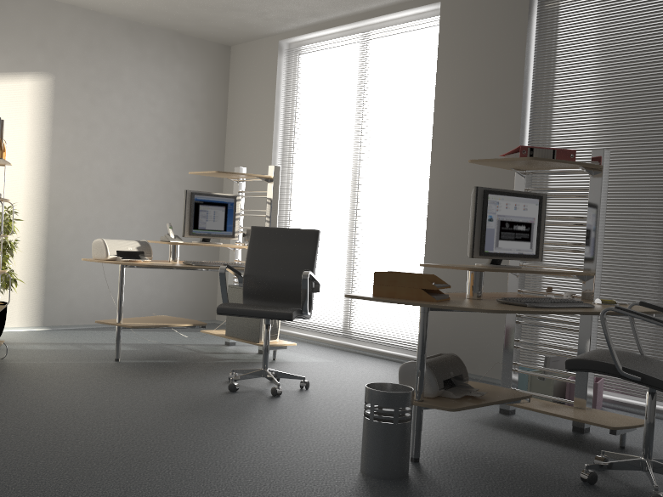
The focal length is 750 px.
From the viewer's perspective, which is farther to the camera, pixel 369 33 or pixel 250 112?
pixel 250 112

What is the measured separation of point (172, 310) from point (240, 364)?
230cm

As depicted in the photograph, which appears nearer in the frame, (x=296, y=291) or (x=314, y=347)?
(x=296, y=291)

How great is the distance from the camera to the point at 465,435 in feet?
13.1

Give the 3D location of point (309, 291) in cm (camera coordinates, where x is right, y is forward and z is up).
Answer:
(-14, 498, -29)

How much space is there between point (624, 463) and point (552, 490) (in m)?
0.38

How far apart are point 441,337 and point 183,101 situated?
369 cm

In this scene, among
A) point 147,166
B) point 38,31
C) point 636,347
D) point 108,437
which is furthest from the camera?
point 147,166

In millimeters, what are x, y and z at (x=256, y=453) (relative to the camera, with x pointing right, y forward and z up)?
(-342, 3391, -929)

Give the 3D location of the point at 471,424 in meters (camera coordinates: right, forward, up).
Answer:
(0.78, 4.25, -0.99)

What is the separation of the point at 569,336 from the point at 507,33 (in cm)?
225

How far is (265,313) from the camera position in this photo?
4535 millimetres

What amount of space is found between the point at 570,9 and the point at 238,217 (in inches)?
116

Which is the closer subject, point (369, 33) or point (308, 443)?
point (308, 443)

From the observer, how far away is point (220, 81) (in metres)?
8.03

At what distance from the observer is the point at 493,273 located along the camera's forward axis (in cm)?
566

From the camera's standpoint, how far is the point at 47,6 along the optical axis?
667 centimetres

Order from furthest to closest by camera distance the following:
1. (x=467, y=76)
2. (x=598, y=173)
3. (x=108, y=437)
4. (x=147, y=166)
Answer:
(x=147, y=166), (x=467, y=76), (x=598, y=173), (x=108, y=437)

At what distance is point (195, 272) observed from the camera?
7920 mm

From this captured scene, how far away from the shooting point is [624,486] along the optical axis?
331cm

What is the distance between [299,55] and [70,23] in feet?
7.13

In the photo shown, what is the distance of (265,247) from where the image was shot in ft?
16.8

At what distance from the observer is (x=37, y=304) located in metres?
6.74
